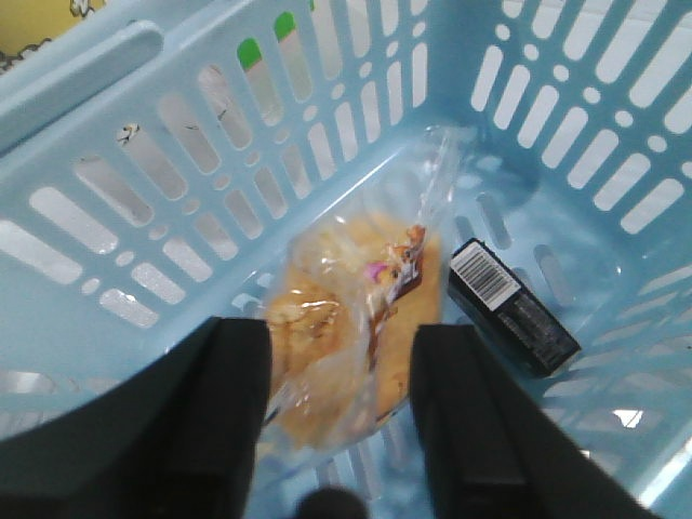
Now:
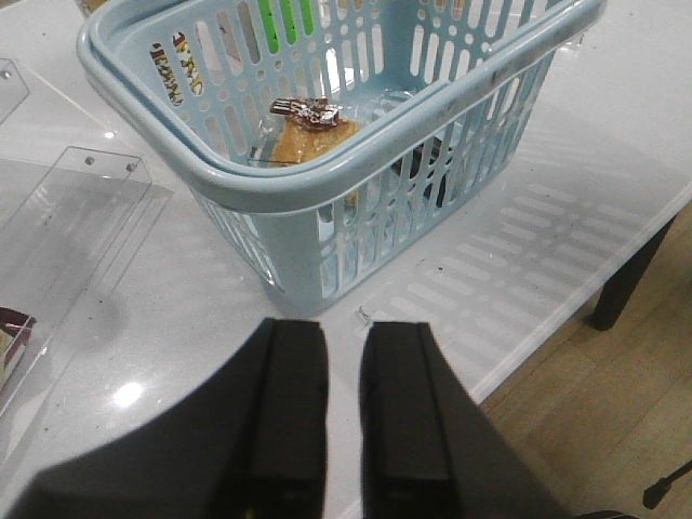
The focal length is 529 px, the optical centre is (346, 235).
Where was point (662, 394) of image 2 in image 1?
out of view
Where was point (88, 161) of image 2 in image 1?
out of view
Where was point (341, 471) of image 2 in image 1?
out of view
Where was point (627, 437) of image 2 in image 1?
hidden
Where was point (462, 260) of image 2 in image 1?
hidden
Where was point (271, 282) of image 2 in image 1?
out of view
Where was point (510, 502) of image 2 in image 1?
on the gripper
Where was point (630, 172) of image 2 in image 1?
out of view
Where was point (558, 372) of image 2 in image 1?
hidden
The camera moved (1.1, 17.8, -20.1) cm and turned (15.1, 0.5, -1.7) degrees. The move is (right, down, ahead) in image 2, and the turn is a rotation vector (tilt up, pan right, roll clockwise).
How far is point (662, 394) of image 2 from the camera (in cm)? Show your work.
Same point in image 1: out of view, so can't triangulate
Estimated depth ~ 109.7 cm
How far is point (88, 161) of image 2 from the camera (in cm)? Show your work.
Same point in image 1: out of view, so can't triangulate
Estimated depth ~ 51.1 cm
